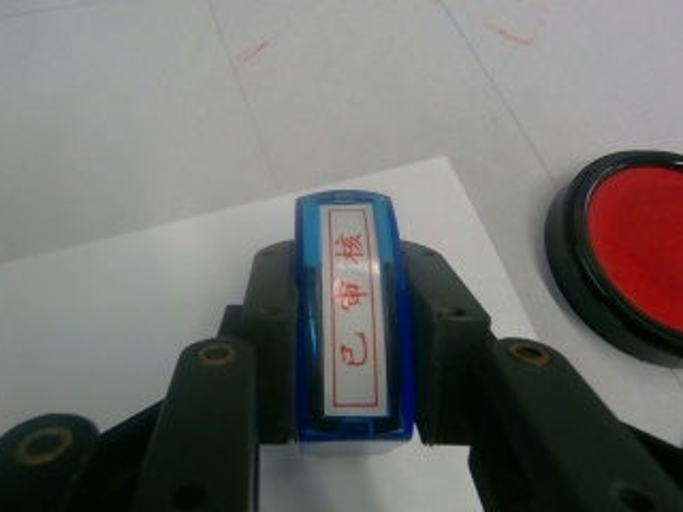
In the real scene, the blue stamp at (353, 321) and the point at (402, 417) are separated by 1.8 cm, point to point.
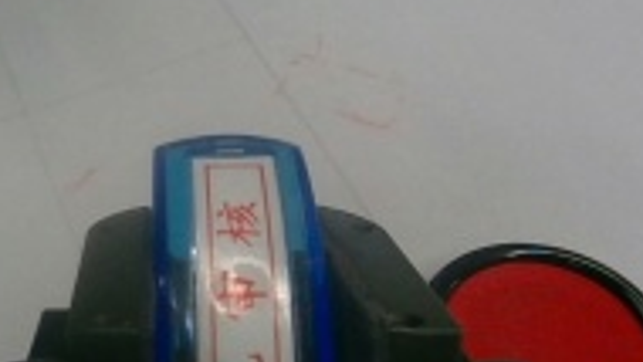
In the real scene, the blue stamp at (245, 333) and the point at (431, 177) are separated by 18.8 cm, point to point.
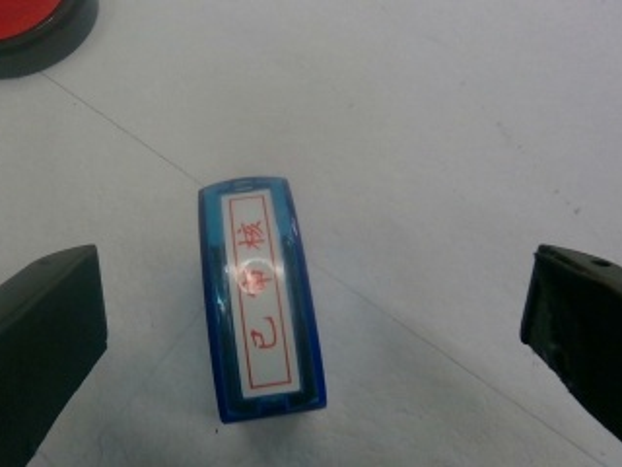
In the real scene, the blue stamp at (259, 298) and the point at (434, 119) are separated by 11.8 cm, point to point.
